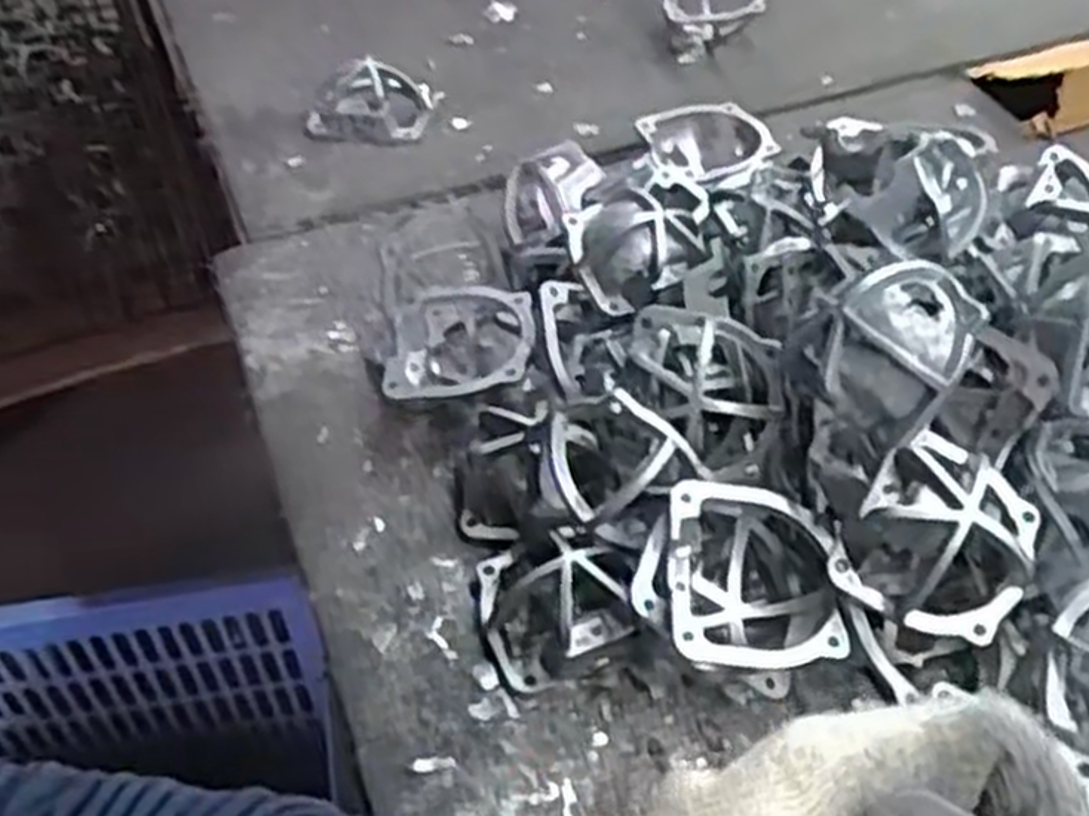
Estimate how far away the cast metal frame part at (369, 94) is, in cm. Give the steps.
Endpoints: (308, 112), (434, 112)
Physical span ≈ 9.0 cm
Span in the image = 434 - 308 = 126 px
Focal length ≈ 1180 px
Distance from the camera = focal length × physical span / span in the image = 1180 × 9.0 / 126 = 84.3 cm
